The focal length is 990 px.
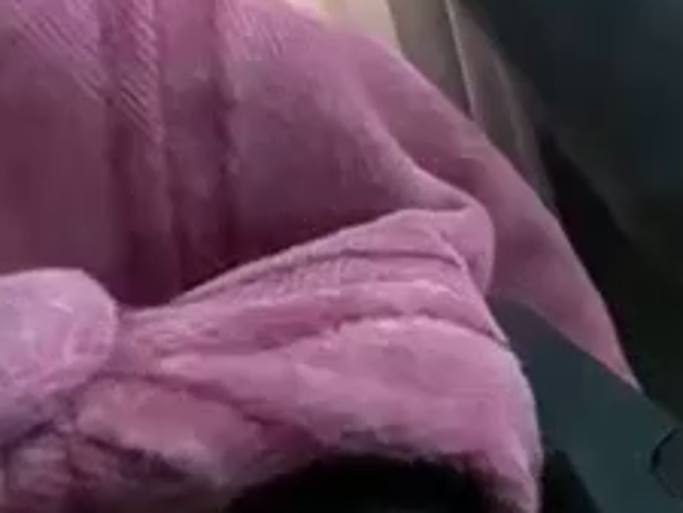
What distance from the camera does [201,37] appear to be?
10.5cm

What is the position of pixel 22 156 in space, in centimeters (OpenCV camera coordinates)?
(-3.4, -1.1, 10.6)

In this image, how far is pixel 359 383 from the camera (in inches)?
2.92

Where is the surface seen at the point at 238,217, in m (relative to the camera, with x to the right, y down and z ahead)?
(-0.011, -0.004, 0.106)

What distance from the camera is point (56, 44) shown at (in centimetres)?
10.3

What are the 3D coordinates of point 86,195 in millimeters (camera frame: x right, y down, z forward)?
(-27, -7, 106)

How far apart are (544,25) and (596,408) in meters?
0.06

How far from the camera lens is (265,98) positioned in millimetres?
105

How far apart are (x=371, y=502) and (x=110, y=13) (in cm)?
6.3

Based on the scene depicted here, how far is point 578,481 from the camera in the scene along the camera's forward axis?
6.7 cm

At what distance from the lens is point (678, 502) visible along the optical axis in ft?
0.21

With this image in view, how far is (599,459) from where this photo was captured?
0.227 ft

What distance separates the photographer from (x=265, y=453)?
2.84 inches

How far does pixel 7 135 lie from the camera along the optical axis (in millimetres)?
105

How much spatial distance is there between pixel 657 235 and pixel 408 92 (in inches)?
1.43
